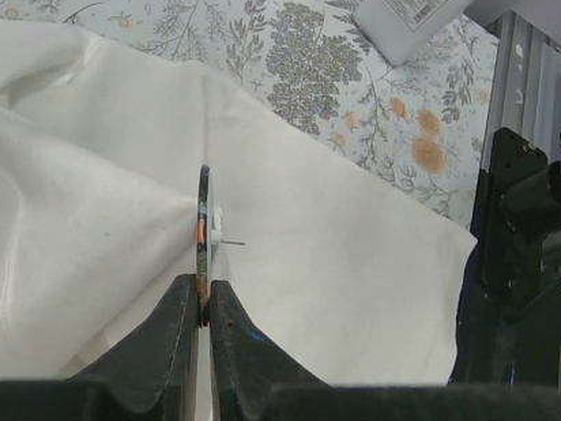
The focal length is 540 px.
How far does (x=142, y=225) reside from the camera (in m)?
0.175

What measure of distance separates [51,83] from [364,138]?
11.28 inches

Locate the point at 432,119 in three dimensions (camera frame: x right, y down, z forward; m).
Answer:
(0.155, -0.094, 0.580)

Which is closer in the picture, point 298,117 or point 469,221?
point 298,117

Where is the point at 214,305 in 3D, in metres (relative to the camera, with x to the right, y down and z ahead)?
(-0.015, 0.021, 0.117)

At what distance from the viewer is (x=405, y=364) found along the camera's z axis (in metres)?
0.441

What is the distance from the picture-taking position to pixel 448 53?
0.636m

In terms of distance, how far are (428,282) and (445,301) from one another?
0.022 metres

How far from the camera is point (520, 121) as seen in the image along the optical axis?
2.141ft

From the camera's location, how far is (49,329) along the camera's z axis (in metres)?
0.197

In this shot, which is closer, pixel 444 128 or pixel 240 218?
pixel 240 218

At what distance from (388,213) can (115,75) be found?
265mm

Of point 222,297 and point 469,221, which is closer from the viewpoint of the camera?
point 222,297

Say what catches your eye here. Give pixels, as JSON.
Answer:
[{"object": "small round brooch", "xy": [204, 232]}]

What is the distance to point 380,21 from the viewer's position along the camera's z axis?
1.833ft

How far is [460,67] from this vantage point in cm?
63.7

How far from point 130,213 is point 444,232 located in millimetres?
394

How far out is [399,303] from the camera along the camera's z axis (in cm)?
46.1
